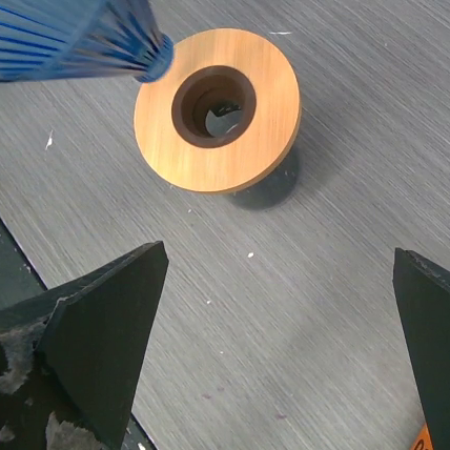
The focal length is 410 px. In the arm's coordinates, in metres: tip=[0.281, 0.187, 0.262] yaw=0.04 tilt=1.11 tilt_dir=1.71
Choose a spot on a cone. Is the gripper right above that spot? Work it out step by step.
Cone: pixel (40, 7)
Where the gripper would land: (329, 286)
Gap right in the image ≈ -0.100 m
Gap up in the image ≈ 0.105 m
Image right, in the arm's axes = (cos(yaw), sin(yaw)) = (cos(0.04), sin(0.04)) = (0.999, 0.040)
Image up, in the arm's axes = (-sin(yaw), cos(yaw)) = (-0.040, 0.999)
Move = gap right × image right + gap up × image up = -0.100 × (0.999, 0.040) + 0.105 × (-0.040, 0.999) = (-0.104, 0.101) m
Goal = tip + move = (0.281, 0.187) + (-0.104, 0.101) = (0.177, 0.288) m
Distance to move = √((-0.104)² + 0.101²) = 0.145 m
Lined up (within 0.02 m)? 0.145 ≥ 0.02, so no
